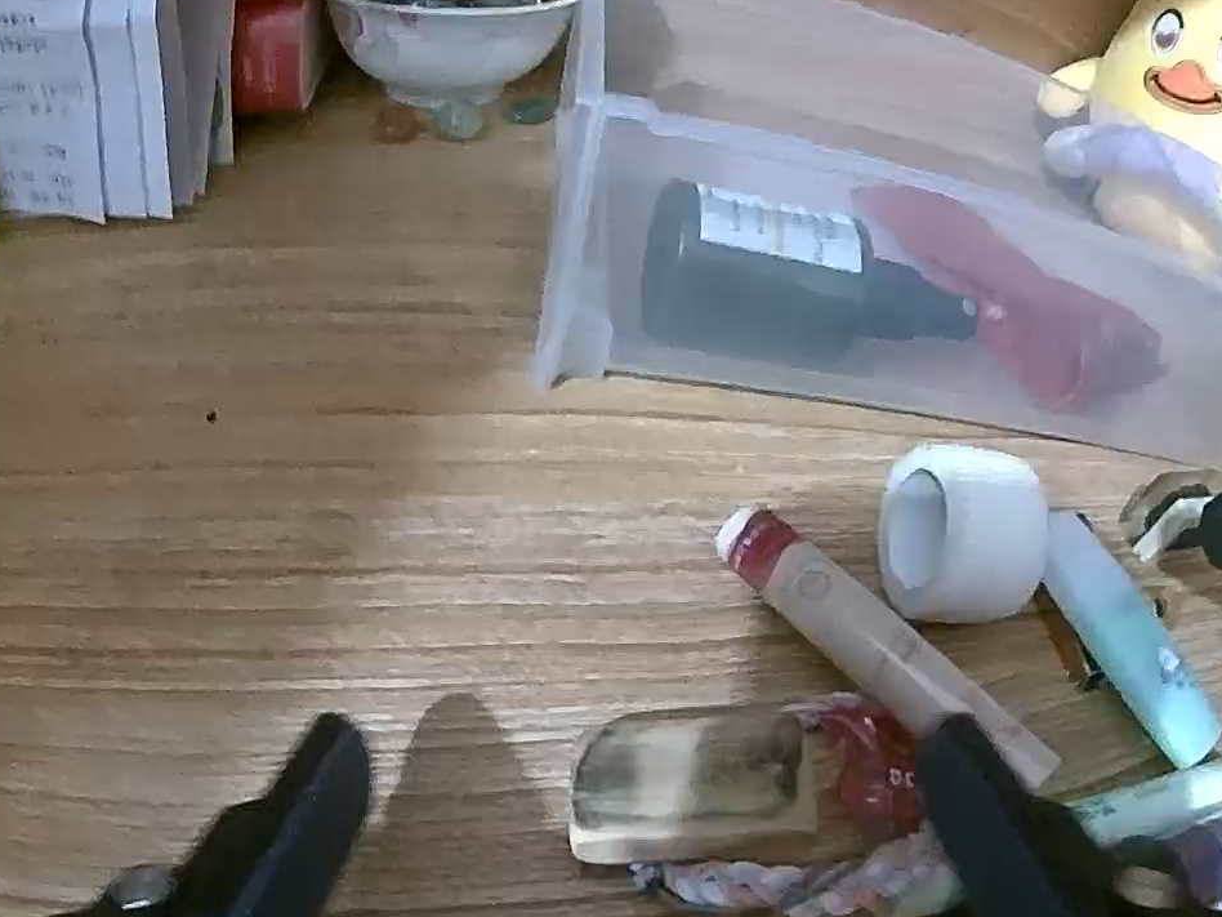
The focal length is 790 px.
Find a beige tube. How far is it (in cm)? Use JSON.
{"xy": [874, 641], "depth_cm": 14.3}
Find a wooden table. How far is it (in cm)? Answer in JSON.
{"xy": [133, 583], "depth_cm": 14.0}
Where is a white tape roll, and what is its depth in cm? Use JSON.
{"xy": [964, 547], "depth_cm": 15.0}
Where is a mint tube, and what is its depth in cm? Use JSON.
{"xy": [1132, 641], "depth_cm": 15.8}
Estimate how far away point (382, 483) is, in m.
0.168
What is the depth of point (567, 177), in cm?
14.9
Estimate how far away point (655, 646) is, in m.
0.158
